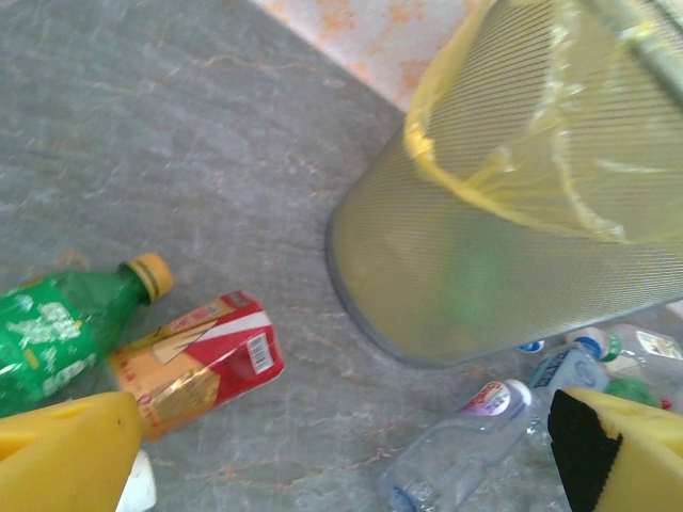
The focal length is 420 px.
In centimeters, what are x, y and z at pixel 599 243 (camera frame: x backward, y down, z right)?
(-21.9, -0.7, 13.9)

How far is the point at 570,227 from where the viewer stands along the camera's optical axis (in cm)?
21.5

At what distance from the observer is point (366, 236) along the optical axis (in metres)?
0.347

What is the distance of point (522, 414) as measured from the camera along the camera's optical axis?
1.193ft

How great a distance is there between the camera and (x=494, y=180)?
0.225 metres

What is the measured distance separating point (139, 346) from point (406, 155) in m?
0.215

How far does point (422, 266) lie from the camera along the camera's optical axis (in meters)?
0.304

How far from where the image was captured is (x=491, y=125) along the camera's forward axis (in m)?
0.219

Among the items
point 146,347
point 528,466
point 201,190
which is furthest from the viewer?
point 528,466

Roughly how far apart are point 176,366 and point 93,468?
0.525ft

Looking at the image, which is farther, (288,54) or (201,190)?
(288,54)

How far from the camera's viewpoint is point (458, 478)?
0.299 m

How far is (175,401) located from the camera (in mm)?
231

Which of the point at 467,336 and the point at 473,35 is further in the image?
the point at 467,336

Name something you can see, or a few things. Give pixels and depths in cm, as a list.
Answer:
- orange cap (155, 275): 26.8 cm
- yellow bag (502, 245): 25.3 cm
- grey worktop (160, 139): 37.0 cm

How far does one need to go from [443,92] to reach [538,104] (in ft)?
0.271

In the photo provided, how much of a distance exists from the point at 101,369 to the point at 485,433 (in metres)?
0.283

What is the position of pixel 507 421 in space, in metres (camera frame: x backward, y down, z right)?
(-0.349, 0.138, 0.143)
